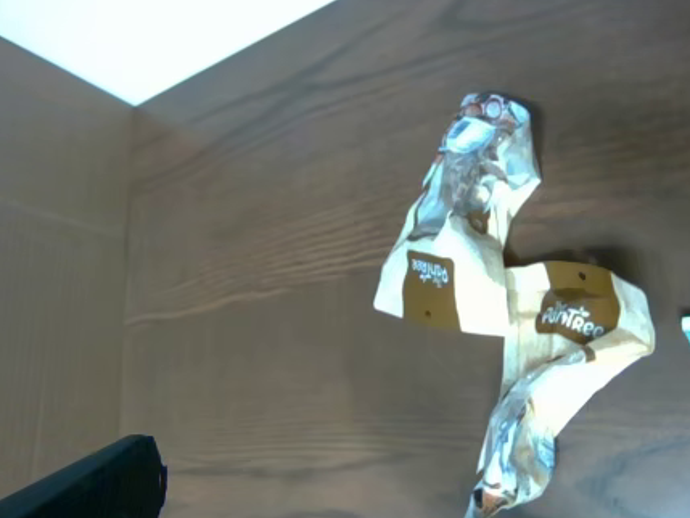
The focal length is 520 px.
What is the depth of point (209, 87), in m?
0.721
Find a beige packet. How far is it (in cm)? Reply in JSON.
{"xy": [443, 272], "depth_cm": 44.3}
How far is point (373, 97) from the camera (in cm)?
57.7
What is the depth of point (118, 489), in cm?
8.4
